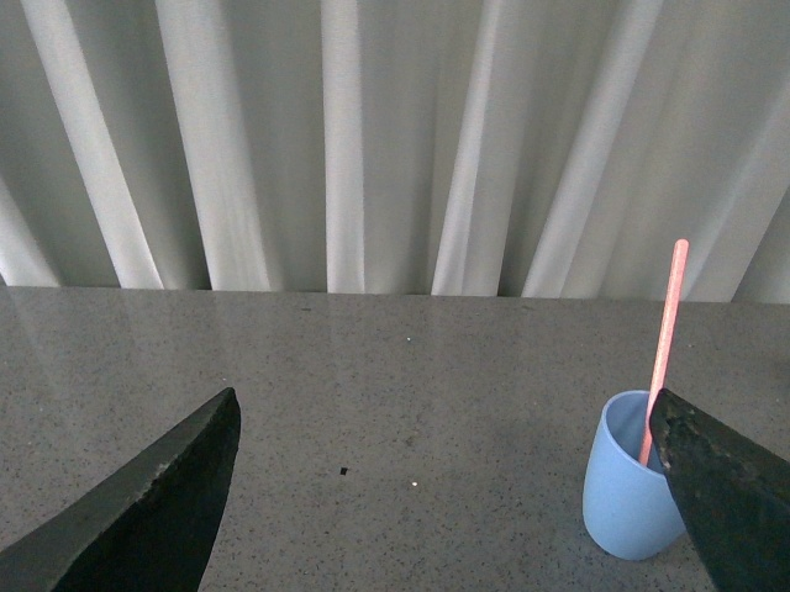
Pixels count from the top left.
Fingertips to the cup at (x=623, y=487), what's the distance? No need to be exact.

Roughly 26 centimetres.

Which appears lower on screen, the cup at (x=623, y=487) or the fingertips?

The cup at (x=623, y=487).

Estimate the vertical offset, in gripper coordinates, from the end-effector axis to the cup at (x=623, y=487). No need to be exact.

18 centimetres down.

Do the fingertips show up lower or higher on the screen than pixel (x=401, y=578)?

Higher.

